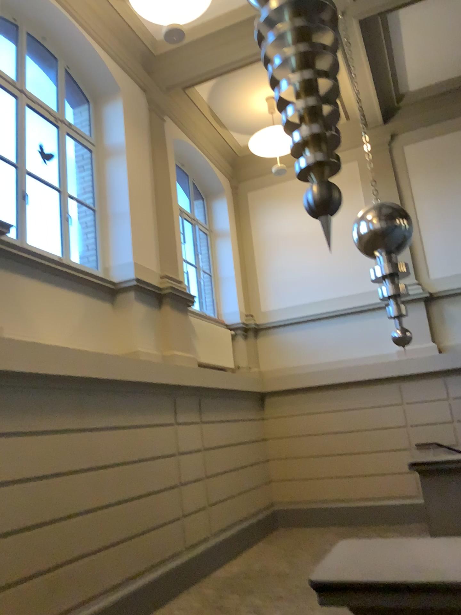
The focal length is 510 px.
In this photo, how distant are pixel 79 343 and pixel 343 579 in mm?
3805

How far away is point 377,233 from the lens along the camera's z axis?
4980 millimetres

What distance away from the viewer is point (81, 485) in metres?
3.87

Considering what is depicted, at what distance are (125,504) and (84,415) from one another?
893 mm

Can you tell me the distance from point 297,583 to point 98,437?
214 centimetres

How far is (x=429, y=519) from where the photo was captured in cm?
460

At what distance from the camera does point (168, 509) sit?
487 centimetres

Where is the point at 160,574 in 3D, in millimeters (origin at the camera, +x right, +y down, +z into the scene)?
(-615, 2447, 4586)

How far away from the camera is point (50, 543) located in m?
3.48

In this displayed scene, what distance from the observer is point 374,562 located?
4.96 feet

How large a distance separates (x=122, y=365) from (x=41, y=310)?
85 cm

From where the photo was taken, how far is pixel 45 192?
16.2ft

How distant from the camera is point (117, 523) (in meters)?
4.18

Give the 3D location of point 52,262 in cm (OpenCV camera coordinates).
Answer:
(-159, -35, 461)

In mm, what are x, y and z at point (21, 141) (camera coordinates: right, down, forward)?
(-1878, -1437, 4625)

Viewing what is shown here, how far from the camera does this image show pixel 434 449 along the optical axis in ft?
15.3
